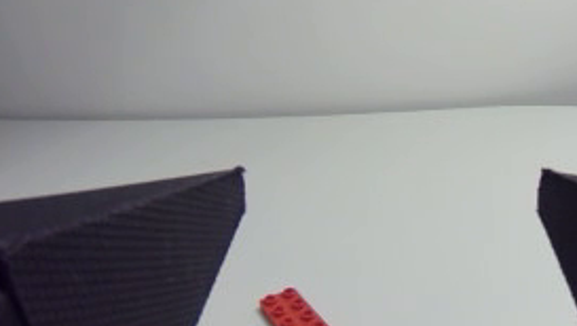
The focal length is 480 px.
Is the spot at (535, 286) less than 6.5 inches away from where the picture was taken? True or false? false
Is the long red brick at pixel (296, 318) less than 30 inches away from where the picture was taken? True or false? true
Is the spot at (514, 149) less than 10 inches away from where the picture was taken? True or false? false
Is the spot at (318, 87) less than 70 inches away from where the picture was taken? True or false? true
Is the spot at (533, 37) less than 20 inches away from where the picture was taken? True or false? false
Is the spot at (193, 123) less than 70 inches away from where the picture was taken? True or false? true
